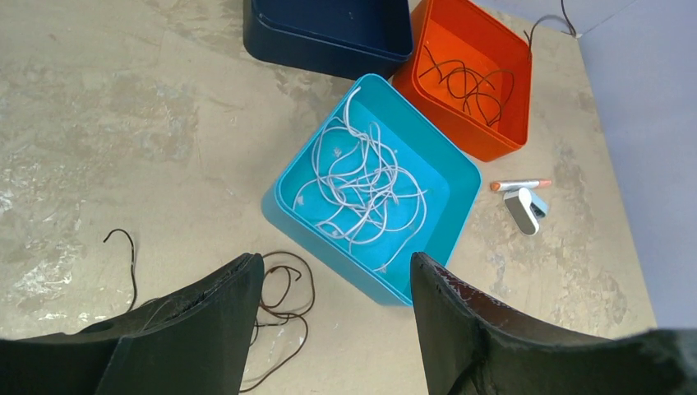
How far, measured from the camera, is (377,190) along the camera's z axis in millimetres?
394

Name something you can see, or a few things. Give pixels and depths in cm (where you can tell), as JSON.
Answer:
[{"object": "little white clip", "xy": [526, 210], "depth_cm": 47.8}, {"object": "white cables", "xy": [362, 185]}, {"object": "small orange pen", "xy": [518, 184], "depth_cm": 50.5}]

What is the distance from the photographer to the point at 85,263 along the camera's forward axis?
27.5 centimetres

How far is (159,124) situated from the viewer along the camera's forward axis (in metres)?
0.323

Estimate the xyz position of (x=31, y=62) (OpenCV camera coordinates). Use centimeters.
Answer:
(-26.7, -11.5, 29.1)

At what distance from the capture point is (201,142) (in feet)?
1.104

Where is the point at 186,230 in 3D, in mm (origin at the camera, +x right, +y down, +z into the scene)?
(-149, 27, 313)

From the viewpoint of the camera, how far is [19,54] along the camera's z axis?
28.8 cm

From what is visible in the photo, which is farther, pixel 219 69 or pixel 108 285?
pixel 219 69

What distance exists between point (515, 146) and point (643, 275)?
411 millimetres

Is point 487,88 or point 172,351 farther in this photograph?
point 487,88

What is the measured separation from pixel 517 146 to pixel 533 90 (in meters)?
0.210

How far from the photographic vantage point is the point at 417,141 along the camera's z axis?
42.7 centimetres

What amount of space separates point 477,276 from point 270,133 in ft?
1.002

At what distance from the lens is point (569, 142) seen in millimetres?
609

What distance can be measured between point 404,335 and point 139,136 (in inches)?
12.95

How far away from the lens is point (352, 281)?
1.189ft

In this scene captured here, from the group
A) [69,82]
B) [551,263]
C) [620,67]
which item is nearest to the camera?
[69,82]
